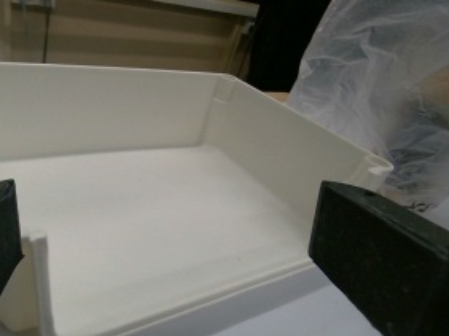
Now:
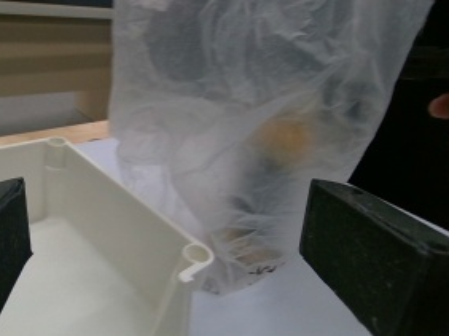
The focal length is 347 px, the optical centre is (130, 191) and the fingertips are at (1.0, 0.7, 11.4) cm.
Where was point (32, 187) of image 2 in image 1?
[196, 115]
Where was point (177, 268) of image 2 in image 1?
[361, 168]
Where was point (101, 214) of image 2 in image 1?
[264, 140]
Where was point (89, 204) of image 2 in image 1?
[252, 132]
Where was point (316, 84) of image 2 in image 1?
out of view
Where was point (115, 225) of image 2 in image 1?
[279, 148]
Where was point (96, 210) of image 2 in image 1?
[258, 137]
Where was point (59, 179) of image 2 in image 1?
[223, 111]
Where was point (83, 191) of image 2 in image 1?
[247, 121]
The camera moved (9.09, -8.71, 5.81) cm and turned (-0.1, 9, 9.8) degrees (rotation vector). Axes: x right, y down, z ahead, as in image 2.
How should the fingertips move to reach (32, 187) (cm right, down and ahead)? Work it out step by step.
In image 1: (196, 115)
Lens distortion: small
Corrected for the turn = (196, 115) rotated by (0.1, -9, -9.8) degrees = (127, 110)
Parallax in x = 127 - 32 = 95 px
Pixels from centre = 127 - 130 = -3 px
Depth = (focal length * move right - pixels from centre * move ahead) / parallax = (347 * 9.09 - (-3) * 5.81) / 95 = (3154.23 - (-17.43)) / 95 = 3171.66 / 95 = 33.4 cm
Right of the camera = (x - centre x) * depth / focal length = (32 - 130) * 33.4 / 347 = -9.4 cm
Down from the camera = (y - centre y) * depth / focal length = (187 - 191) * 33.4 / 347 = -0.4 cm
From the fingertips = (right, down, depth) - fingertips = (-9.4, -0.4, 33.4) - (1.0, 0.7, 11.4) = (-10.4, -1.1, 22.0) cm
Would the fingertips close on that exact spot? no
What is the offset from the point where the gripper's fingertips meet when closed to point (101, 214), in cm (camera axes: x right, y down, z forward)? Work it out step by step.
In image 1: (264, 140)
Lens distortion: small
Corrected for the turn = (264, 140) rotated by (0.1, -9, -9.8) degrees = (195, 125)
Parallax in x = 195 - 101 = 94 px
Pixels from centre = 195 - 130 = 65 px
Depth = (focal length * move right - pixels from centre * move ahead) / parallax = (347 * 9.09 - 65 * 5.81) / 94 = (3154.23 - 377.65) / 94 = 2776.58 / 94 = 29.5 cm
Right of the camera = (x - centre x) * depth / focal length = (101 - 130) * 29.5 / 347 = -2.5 cm
Down from the camera = (y - centre y) * depth / focal length = (214 - 191) * 29.5 / 347 = 2.0 cm
From the fingertips = (right, down, depth) - fingertips = (-2.5, 2.0, 29.5) - (1.0, 0.7, 11.4) = (-3.5, 1.3, 18.1) cm
Would the fingertips close on that exact spot? no
